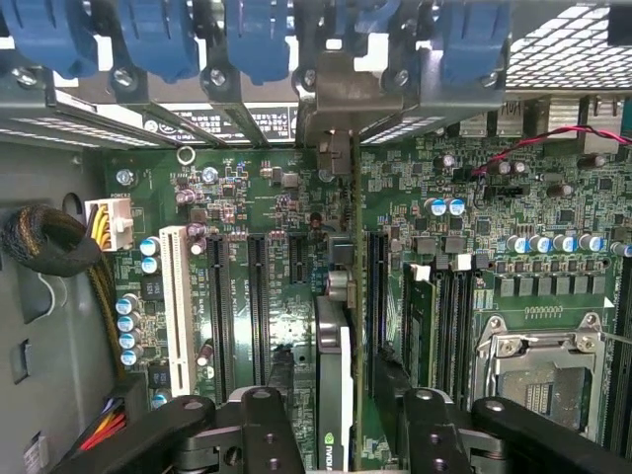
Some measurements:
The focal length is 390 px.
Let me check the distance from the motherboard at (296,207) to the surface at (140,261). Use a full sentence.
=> distance from the motherboard at (296,207) to the surface at (140,261) is roughly 8.4 cm
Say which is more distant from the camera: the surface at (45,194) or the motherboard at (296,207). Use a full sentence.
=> From the camera's viewpoint, the farther of the surface at (45,194) and the motherboard at (296,207) is the motherboard at (296,207).
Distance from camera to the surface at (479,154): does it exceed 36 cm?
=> no
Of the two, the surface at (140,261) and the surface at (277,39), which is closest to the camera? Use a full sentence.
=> Out of the surface at (140,261) and the surface at (277,39), closest to the camera is the surface at (277,39).
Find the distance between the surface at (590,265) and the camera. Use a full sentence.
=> The camera depth at the surface at (590,265) is 21.1 cm.
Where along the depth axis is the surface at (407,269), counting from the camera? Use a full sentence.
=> Measured from the camera, the surface at (407,269) is 20.2 cm away.
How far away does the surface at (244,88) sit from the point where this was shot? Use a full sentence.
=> The camera is separated from the surface at (244,88) by 8.7 cm.
